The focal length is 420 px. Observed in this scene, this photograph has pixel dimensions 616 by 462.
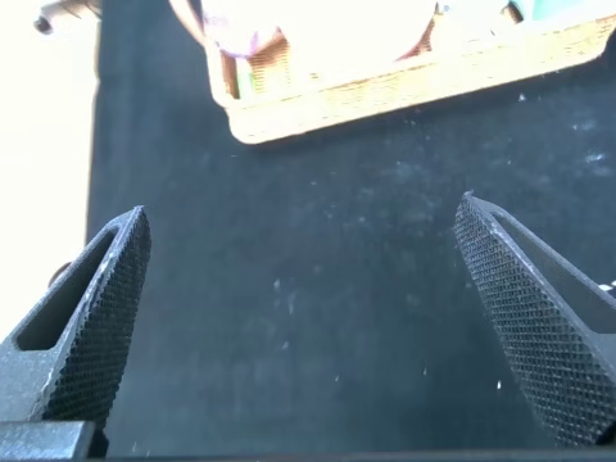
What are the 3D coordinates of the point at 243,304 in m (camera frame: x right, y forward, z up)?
(-0.063, 0.395, -0.071)

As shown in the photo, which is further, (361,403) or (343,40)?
(343,40)

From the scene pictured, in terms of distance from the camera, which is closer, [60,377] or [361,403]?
[60,377]

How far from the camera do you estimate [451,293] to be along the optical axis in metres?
0.375

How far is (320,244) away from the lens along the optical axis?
408 millimetres

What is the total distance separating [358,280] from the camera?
0.390m

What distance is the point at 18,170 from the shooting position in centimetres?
149.6

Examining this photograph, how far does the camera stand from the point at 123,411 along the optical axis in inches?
14.72

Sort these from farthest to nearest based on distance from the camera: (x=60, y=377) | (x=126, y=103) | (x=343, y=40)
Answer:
(x=126, y=103)
(x=343, y=40)
(x=60, y=377)

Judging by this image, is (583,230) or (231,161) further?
(231,161)

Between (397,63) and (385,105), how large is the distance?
2.14 inches

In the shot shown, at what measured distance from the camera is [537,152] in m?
0.415

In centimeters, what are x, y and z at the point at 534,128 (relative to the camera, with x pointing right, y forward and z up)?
(22.0, 42.5, 10.0)

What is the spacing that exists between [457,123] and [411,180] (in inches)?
3.16

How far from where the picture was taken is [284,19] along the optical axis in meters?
0.407

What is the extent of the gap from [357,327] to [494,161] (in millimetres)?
210

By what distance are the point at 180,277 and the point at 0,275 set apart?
1305 mm

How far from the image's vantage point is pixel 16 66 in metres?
1.731

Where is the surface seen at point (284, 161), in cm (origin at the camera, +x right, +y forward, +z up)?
(-2.7, 45.1, 7.6)

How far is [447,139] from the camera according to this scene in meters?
0.434

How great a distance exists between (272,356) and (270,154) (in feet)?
0.703

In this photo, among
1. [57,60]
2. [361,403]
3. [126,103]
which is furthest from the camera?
[57,60]

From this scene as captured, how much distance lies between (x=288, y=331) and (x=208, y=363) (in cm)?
8.0
